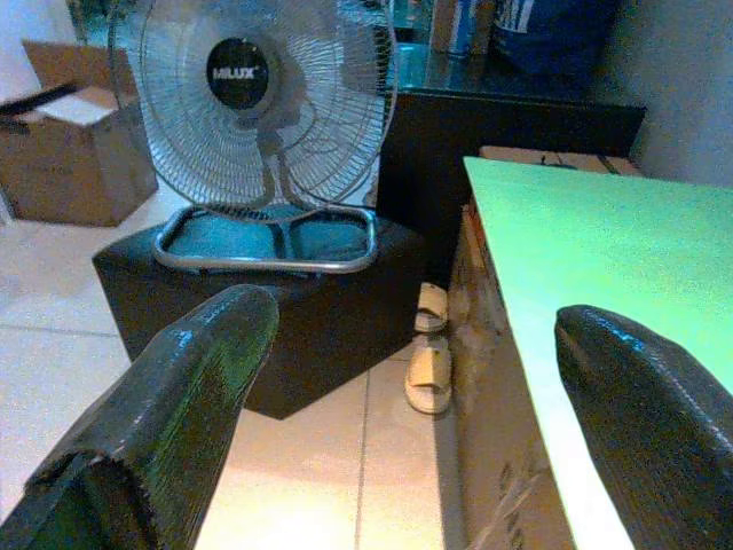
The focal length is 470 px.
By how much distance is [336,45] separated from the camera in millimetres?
644

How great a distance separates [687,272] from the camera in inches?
17.43

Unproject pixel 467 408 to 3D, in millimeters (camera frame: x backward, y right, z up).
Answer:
(-760, 159, -214)

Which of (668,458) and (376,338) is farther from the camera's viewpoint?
(376,338)

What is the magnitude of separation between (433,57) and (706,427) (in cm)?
112.2

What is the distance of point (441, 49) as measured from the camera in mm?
1127

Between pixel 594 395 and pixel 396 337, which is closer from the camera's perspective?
pixel 594 395

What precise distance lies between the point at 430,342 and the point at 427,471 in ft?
0.875

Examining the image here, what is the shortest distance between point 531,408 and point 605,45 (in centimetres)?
104.4

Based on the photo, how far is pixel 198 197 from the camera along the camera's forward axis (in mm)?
746

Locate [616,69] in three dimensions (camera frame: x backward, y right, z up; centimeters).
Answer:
(-98.9, 52.9, 44.9)

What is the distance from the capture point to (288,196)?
2.552 ft

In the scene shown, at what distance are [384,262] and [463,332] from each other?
195mm

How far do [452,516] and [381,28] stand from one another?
0.744 metres

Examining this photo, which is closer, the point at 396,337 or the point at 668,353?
the point at 668,353

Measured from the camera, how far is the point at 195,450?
68mm

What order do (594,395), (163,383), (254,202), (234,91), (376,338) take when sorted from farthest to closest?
(376,338)
(254,202)
(234,91)
(594,395)
(163,383)

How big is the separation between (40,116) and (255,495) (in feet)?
3.421

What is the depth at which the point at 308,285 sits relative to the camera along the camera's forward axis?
28.55 inches

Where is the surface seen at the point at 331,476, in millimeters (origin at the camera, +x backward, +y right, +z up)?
(-785, -66, -336)

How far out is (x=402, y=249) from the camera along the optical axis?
828 millimetres

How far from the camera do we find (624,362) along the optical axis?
76 mm

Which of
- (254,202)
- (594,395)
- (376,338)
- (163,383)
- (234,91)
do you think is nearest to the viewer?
(163,383)
